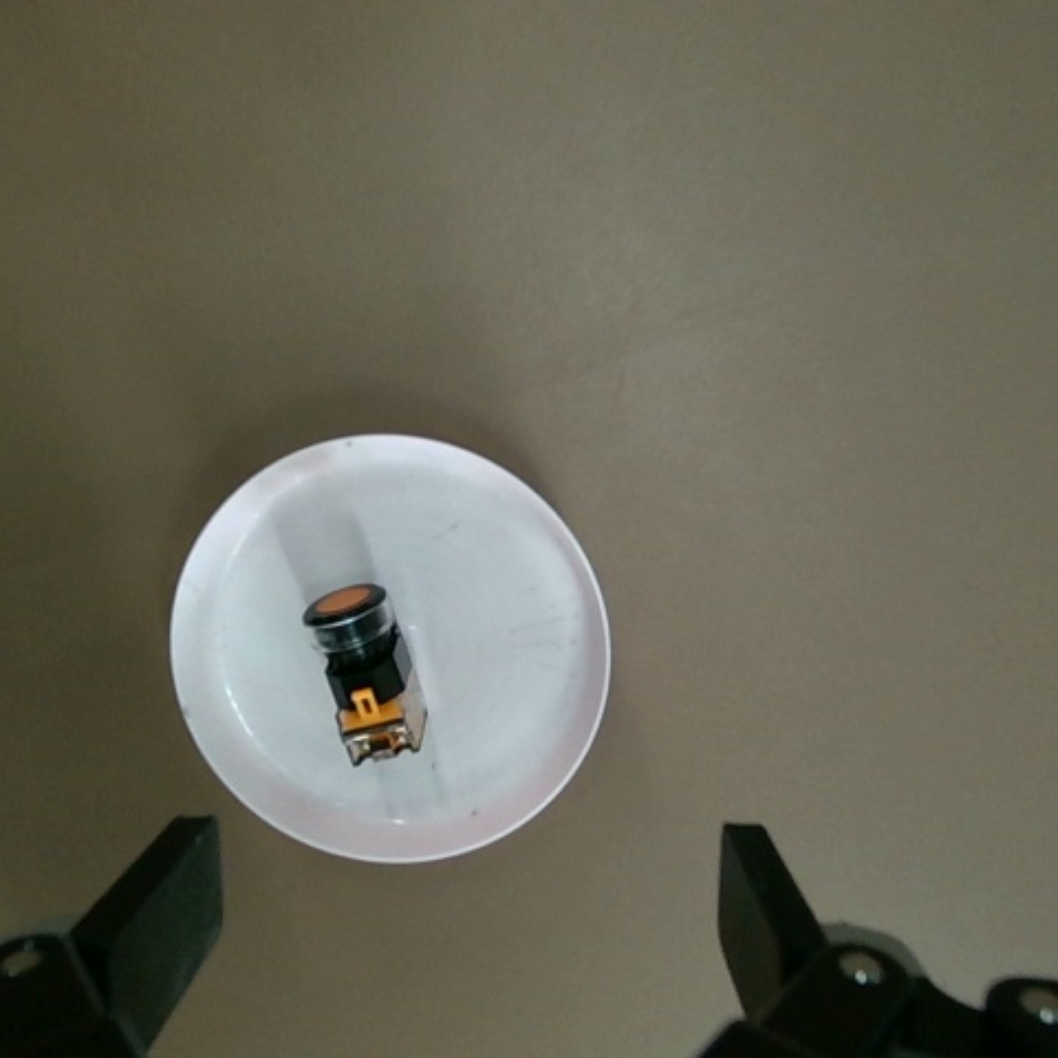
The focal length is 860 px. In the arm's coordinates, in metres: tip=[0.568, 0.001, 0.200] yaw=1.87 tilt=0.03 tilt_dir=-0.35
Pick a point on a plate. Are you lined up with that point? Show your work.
Plate: at (488, 578)
Where the gripper would land: (513, 603)
Gap right in the image ≈ -0.011 m
Gap up in the image ≈ 0.011 m
Image right, in the arm's axes = (cos(yaw), sin(yaw)) = (cos(1.87), sin(1.87)) = (-0.295, 0.956)
Image up, in the arm's axes = (-sin(yaw), cos(yaw)) = (-0.956, -0.295)
Move = gap right · image right + gap up · image up = -0.011 · (-0.295, 0.956) + 0.011 · (-0.956, -0.295) = (-0.007, -0.014) m
Goal = tip + move = (0.568, 0.001) + (-0.007, -0.014) = (0.561, -0.013) m
Length of the move = √((-0.007)² + (-0.014)²) = 0.016 m
Lined up (within 0.02 m)? 0.016 < 0.02, so yes
